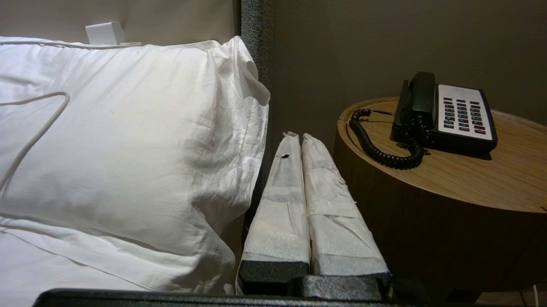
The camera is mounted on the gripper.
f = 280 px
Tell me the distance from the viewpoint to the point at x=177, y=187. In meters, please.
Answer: 0.304
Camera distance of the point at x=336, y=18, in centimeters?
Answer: 66.3
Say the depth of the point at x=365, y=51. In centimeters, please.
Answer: 70.0
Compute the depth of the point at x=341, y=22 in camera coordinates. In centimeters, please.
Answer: 66.8
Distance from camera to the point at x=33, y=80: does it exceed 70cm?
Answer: No.
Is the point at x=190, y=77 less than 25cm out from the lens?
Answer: No.
